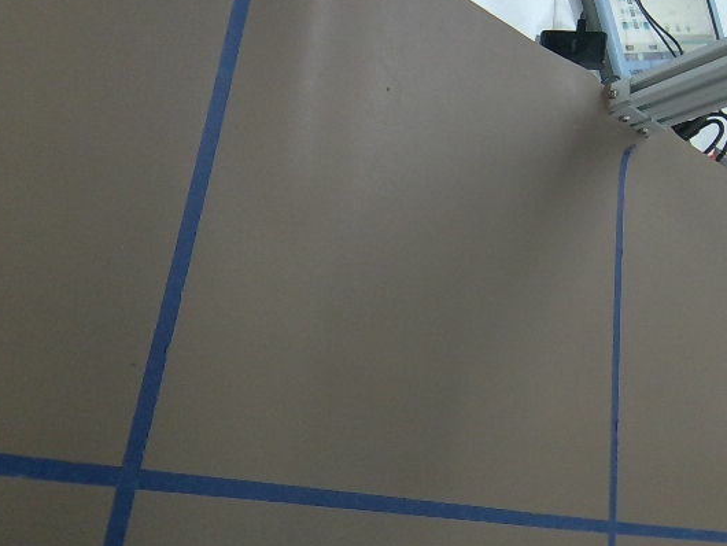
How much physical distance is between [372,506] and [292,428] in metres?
0.08

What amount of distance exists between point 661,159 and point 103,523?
60.5cm

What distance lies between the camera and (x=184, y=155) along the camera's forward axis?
367 mm

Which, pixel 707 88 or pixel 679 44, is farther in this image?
pixel 679 44

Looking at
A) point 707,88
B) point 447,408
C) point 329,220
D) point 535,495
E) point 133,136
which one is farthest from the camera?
point 707,88

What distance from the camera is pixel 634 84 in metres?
0.59

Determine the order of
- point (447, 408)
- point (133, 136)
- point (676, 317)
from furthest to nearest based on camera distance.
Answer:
1. point (676, 317)
2. point (447, 408)
3. point (133, 136)

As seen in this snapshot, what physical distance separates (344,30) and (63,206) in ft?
0.76

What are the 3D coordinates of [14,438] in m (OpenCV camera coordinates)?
(-0.165, 0.078, 0.300)

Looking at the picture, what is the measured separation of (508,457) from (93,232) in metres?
0.33

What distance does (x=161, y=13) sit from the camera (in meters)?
0.37

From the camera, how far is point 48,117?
32.8 centimetres

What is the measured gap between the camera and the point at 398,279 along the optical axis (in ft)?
1.46

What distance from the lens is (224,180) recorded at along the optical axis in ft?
1.25

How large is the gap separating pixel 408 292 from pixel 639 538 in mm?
313

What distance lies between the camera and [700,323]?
0.66 m

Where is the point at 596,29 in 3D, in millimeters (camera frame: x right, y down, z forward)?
(284, -298, 778)

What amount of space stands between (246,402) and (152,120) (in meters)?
0.17

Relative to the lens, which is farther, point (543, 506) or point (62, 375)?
point (543, 506)

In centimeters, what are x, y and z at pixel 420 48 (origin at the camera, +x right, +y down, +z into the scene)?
(4.4, -17.2, 48.6)

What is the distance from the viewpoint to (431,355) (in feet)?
1.48

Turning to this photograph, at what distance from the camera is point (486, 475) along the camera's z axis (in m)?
0.46

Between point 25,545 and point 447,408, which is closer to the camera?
point 25,545
